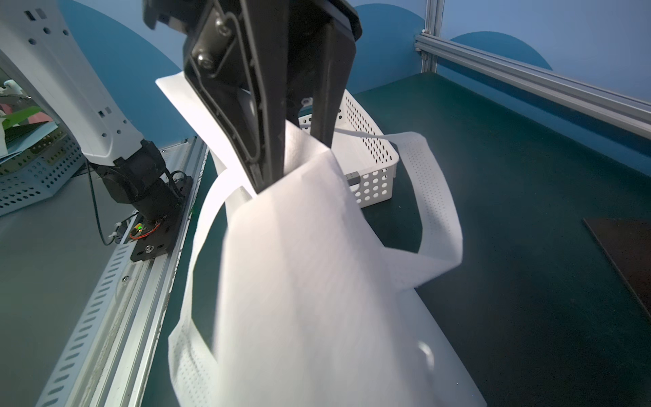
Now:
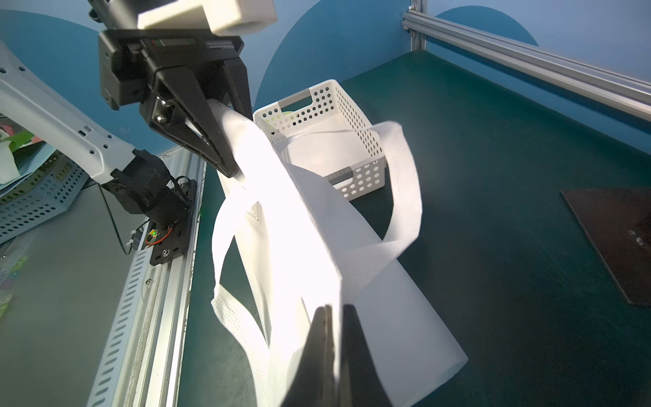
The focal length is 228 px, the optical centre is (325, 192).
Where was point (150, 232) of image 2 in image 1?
[135, 226]
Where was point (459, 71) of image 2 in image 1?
[470, 93]
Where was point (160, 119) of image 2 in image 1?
moved
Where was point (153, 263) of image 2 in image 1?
[133, 258]
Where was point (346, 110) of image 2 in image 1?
[355, 120]
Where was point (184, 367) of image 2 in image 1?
[150, 381]
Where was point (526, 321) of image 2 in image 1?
[551, 360]
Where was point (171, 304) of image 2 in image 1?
[147, 306]
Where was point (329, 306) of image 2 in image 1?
moved
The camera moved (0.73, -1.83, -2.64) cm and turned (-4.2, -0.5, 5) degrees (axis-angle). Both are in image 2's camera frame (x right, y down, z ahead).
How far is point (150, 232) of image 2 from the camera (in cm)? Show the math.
In image 1: (135, 226)
Lens distortion: small
With the camera's turn undone = (135, 226) rotated by (4.2, 0.5, -5) degrees = (143, 225)
Parallax in x = 143 - 150 = -7 px, too small to triangulate
Depth by eye ≈ 49.1 cm
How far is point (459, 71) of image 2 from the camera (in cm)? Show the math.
In image 1: (470, 93)
Lens distortion: small, but non-square pixels can throw off triangulation
Depth by eye ≈ 59.7 cm
